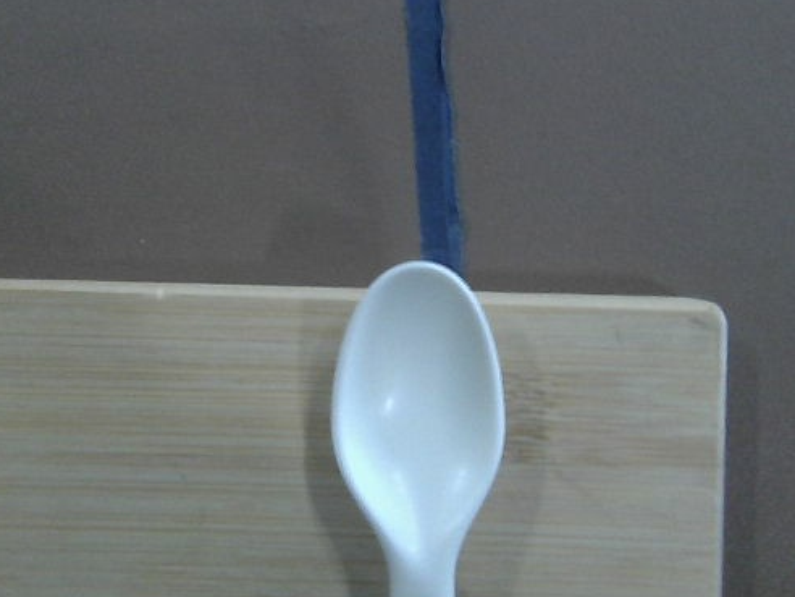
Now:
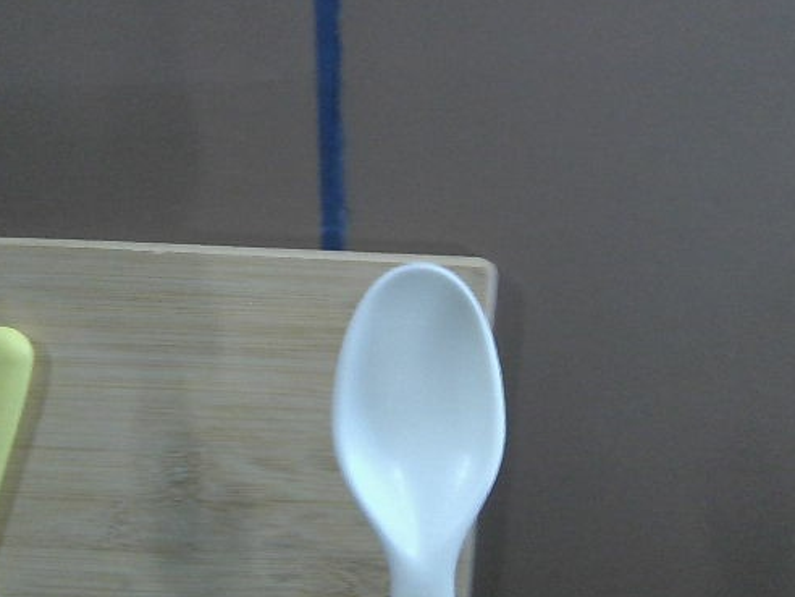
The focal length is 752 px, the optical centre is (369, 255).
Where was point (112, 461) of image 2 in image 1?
out of view
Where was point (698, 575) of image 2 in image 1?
out of view
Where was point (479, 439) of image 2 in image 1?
moved
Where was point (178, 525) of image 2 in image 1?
out of view
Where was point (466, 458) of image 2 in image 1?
moved
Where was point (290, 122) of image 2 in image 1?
[370, 86]
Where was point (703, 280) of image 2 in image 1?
out of view
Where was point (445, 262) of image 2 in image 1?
[639, 305]
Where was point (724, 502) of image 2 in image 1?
out of view
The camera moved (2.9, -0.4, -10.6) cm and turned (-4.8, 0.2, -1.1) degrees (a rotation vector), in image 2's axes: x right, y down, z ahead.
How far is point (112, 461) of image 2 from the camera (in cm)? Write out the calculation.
In image 1: out of view, so can't triangulate
Depth: about 26.8 cm
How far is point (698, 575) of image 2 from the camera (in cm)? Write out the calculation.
In image 1: out of view, so can't triangulate
Depth: about 28.7 cm
